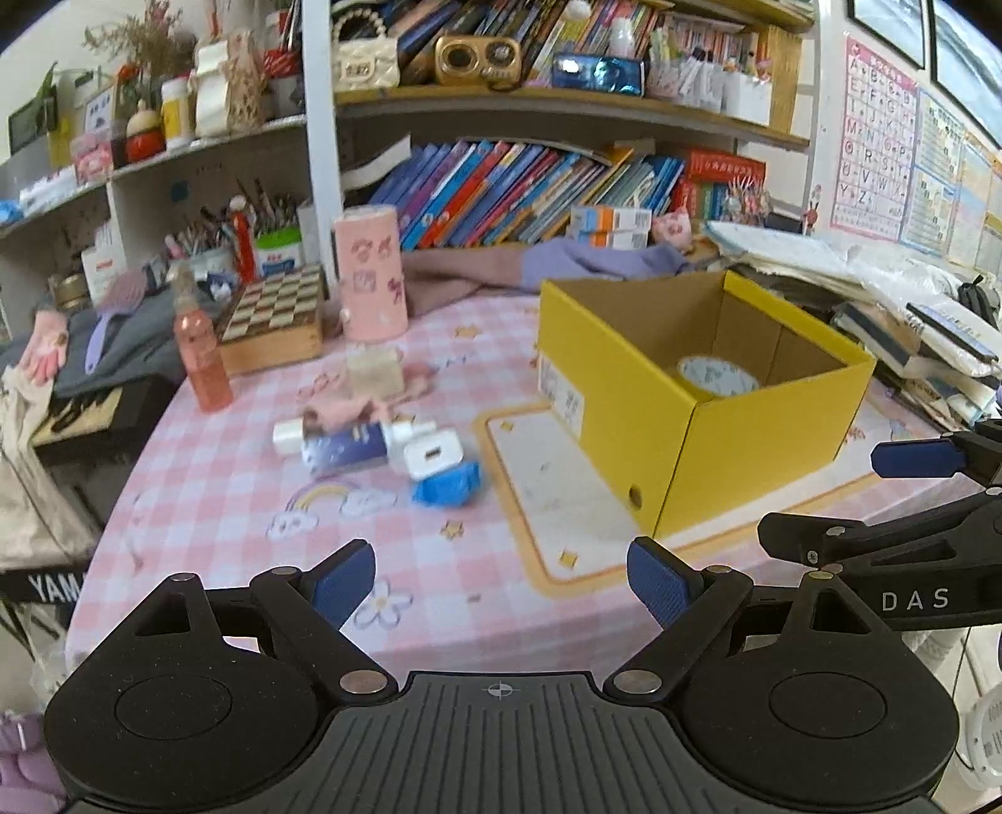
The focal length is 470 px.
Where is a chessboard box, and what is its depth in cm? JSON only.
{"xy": [275, 319], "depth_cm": 52.2}
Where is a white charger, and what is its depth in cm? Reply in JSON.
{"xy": [433, 453], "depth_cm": 33.5}
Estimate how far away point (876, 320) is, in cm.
51.8
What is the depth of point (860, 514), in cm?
32.9
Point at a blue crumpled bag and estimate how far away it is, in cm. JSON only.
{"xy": [448, 488], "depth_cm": 33.3}
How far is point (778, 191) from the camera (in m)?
0.835
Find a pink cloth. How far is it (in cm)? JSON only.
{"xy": [342, 410], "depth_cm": 39.7}
